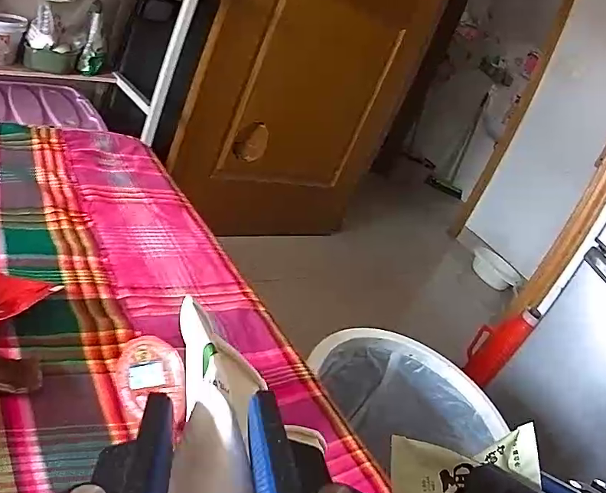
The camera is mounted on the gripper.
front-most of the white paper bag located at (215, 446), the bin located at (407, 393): the white paper bag
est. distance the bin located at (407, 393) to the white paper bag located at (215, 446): 41 centimeters
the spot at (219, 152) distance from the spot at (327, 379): 94 centimeters
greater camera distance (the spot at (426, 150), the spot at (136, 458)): the spot at (426, 150)
